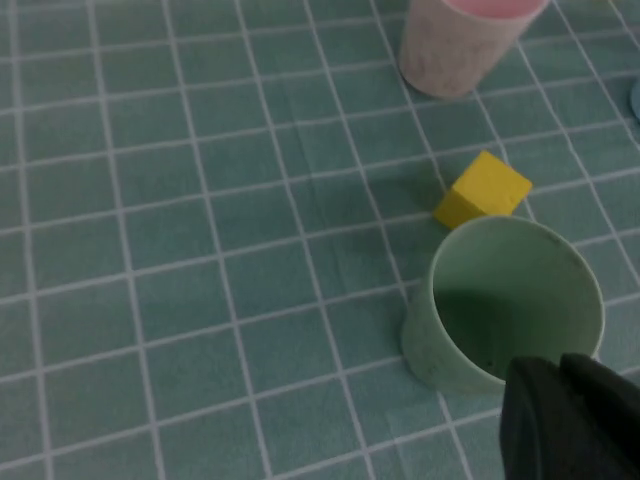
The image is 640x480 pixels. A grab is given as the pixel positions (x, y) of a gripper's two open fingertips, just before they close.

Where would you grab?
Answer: [[424, 248], [570, 387]]

